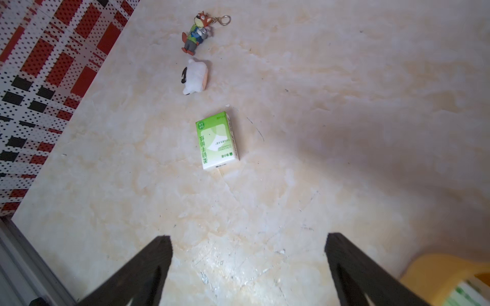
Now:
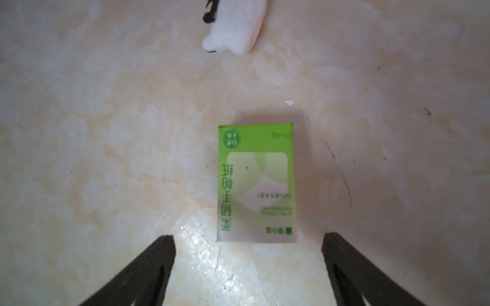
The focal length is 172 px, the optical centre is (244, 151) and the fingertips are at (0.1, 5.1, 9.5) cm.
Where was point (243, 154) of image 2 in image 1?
[206, 129]
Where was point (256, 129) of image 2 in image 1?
[210, 118]
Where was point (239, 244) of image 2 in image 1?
[216, 174]
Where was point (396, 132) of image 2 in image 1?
[275, 103]
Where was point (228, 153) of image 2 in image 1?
[200, 131]
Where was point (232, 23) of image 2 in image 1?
[193, 80]
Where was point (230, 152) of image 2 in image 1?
[201, 131]
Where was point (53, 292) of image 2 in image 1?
[129, 238]
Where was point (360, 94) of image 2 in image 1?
[257, 92]
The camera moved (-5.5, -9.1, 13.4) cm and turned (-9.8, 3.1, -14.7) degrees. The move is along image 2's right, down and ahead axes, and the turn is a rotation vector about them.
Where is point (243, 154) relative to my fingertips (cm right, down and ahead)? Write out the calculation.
Match in image 1: (206, 129)
Lens distortion: small
Corrected for the turn = (206, 129) rotated by (9.8, -3.1, 14.7) degrees = (205, 87)
Disparity in y = 87 - 154 = -67 px
Pixels from centre = 87 - 151 = -64 px
Depth = (focal length * move down - pixels from centre * move ahead) / disparity = (172 * (-9.1) - (-64) * 13.4) / (-67) = (-1565.2 - (-857.6)) / (-67) = -707.6 / (-67) = 10.6 cm
Right of the camera = (x - centre x) * depth / focal length = (243 - 244) * 10.6 / 172 = -0.1 cm
Down from the camera = (y - centre y) * depth / focal length = (154 - 151) * 10.6 / 172 = 0.2 cm
Offset = (right, down, depth) - fingertips = (-0.1, 0.2, 10.6) - (0.1, 5.1, 9.5) = (-0.2, -4.9, 1.1) cm
Between the fingers? no
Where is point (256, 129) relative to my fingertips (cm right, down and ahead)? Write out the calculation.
Match in image 1: (210, 118)
Lens distortion: small
Corrected for the turn = (210, 118) rotated by (9.8, -3.1, 14.7) degrees = (212, 76)
Disparity in y = 76 - 129 = -53 px
Pixels from centre = 76 - 151 = -75 px
Depth = (focal length * move down - pixels from centre * move ahead) / disparity = (172 * (-9.1) - (-75) * 13.4) / (-53) = (-1565.2 - (-1005)) / (-53) = -560.2 / (-53) = 10.6 cm
Right of the camera = (x - centre x) * depth / focal length = (256 - 244) * 10.6 / 172 = 0.7 cm
Down from the camera = (y - centre y) * depth / focal length = (129 - 151) * 10.6 / 172 = -1.4 cm
Offset = (right, down, depth) - fingertips = (0.7, -1.4, 10.6) - (0.1, 5.1, 9.5) = (0.6, -6.5, 1.1) cm
Between the fingers? no
